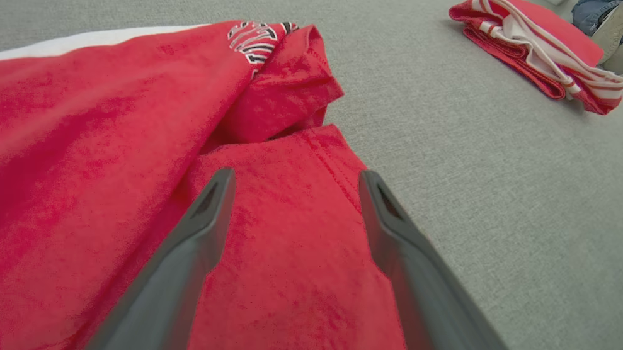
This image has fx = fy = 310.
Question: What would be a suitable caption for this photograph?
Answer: A two-fingered gripper is positioned over spread red fabric, with a folded red and white cloth nearby.

Question: Would you say the garment @ x=72, y=136 or point x=539, y=191 is farther from the camera?
Answer: point x=539, y=191

Question: whats closer to the camera point x=298, y=288 or point x=373, y=161
Answer: point x=298, y=288

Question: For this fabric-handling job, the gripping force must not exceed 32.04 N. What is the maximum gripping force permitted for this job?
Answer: The maximum permitted gripping force is 32.04 N.

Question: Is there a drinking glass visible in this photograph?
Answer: No, there is no drinking glass visible in the photograph.

Question: For this photo, is point x=437, y=204 or point x=593, y=110 closer to the camera?
Answer: point x=437, y=204

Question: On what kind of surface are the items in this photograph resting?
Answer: The items are resting on a plain grey surface that resembles carpet or fabric.

